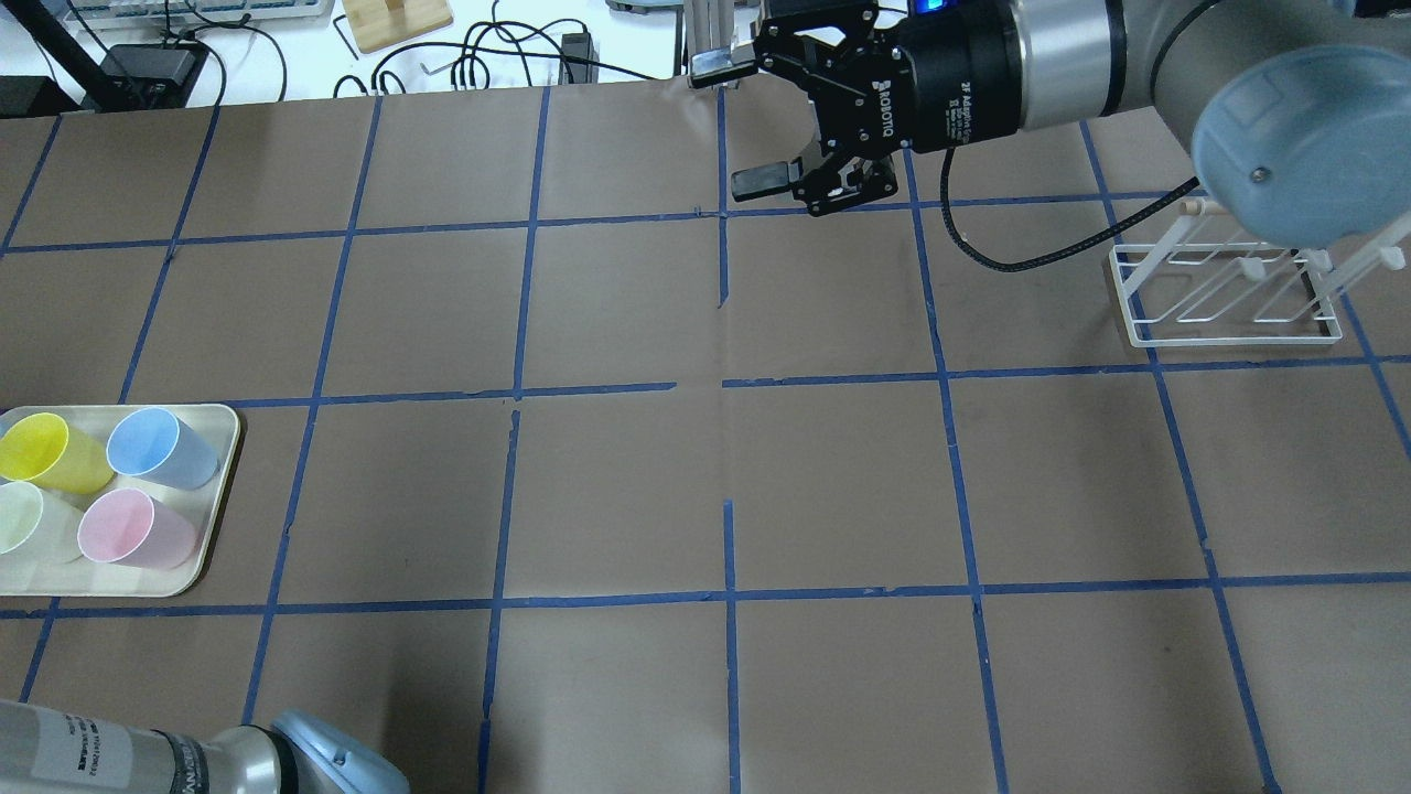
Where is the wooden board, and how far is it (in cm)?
(375, 24), 126.4 cm
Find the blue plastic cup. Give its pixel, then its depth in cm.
(151, 442), 84.4 cm
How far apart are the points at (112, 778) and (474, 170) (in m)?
0.801
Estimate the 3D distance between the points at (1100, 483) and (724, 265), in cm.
48.7
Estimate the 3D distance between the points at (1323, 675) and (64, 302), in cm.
148.3
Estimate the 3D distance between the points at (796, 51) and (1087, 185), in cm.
69.9
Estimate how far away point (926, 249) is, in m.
0.945
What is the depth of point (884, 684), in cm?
74.3
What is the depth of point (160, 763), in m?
0.450
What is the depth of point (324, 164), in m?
1.050
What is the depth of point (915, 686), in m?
0.740
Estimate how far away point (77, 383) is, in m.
0.937
